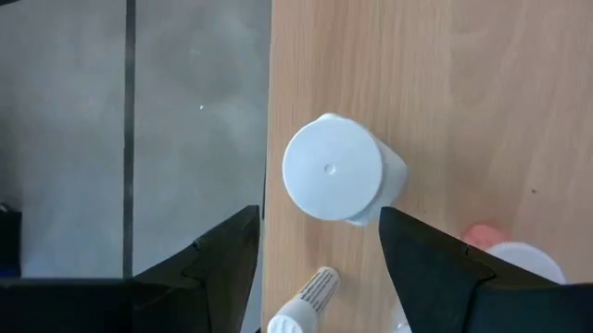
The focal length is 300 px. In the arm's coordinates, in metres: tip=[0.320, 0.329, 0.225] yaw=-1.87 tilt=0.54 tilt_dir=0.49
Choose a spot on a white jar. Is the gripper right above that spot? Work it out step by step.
White jar: at (335, 180)
Spot straight below the gripper: (328, 220)
Offset right in the image ≈ 0.003 m
Offset up in the image ≈ 0.014 m
Image right, in the arm's axes = (cos(yaw), sin(yaw)) = (cos(-1.87), sin(-1.87)) = (-0.295, -0.956)
Image up, in the arm's axes = (-sin(yaw), cos(yaw)) = (0.956, -0.295)
Move = offset right × image right + offset up × image up = 0.003 × (-0.295, -0.956) + 0.014 × (0.956, -0.295) = (0.012, -0.007) m
New position = tip + move = (0.320, 0.329) + (0.012, -0.007) = (0.332, 0.322) m
Distance to move = √(0.012² + (-0.007)²) = 0.014 m
Lined up (within 0.02 m)? 0.014 < 0.02, so yes
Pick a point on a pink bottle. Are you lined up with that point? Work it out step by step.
Pink bottle: at (482, 235)
Spot straight below the gripper: (328, 220)
Offset right in the image ≈ 0.062 m
Offset up in the image ≈ -0.017 m
Image right, in the arm's axes = (cos(yaw), sin(yaw)) = (cos(-1.87), sin(-1.87)) = (-0.295, -0.956)
Image up, in the arm's axes = (-sin(yaw), cos(yaw)) = (0.956, -0.295)
Move = offset right × image right + offset up × image up = 0.062 × (-0.295, -0.956) + (-0.017) × (0.956, -0.295) = (-0.035, -0.054) m
New position = tip + move = (0.320, 0.329) + (-0.035, -0.054) = (0.285, 0.275) m
Distance to move = √((-0.035)² + (-0.054)²) = 0.064 m
Lined up (within 0.02 m)? 0.064 ≥ 0.02, so no
